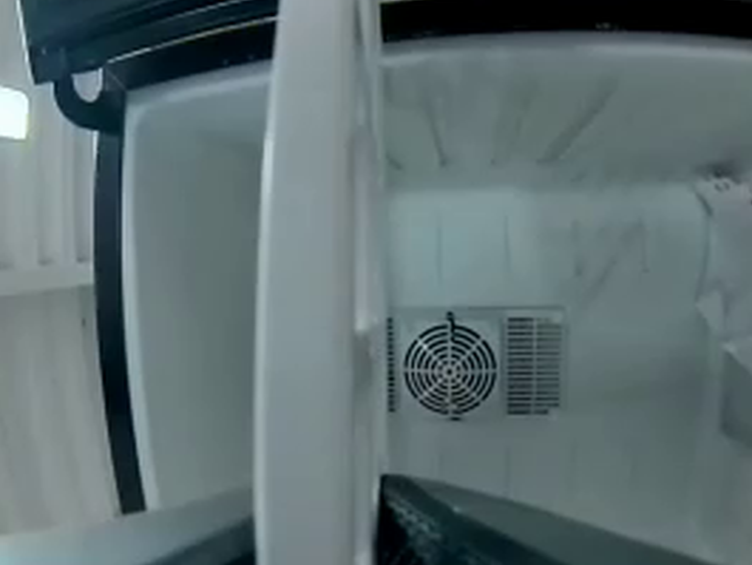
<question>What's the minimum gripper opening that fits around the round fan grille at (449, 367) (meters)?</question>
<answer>roughly 0.058 m</answer>
